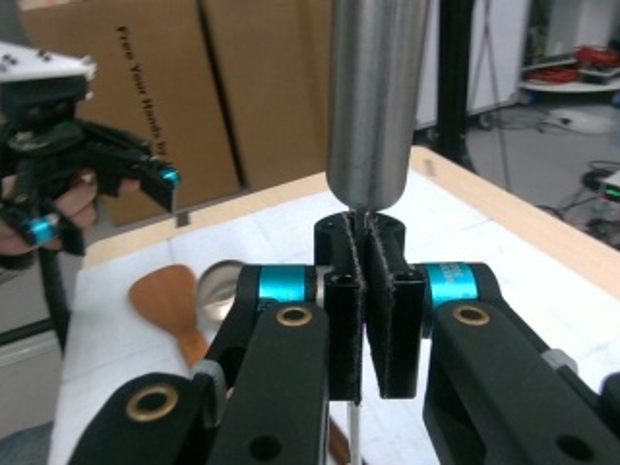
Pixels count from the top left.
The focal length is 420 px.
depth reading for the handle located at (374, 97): 0.08 meters.
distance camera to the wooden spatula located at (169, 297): 0.48 meters.
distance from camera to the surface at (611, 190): 1.49 meters.
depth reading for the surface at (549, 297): 0.40 meters.
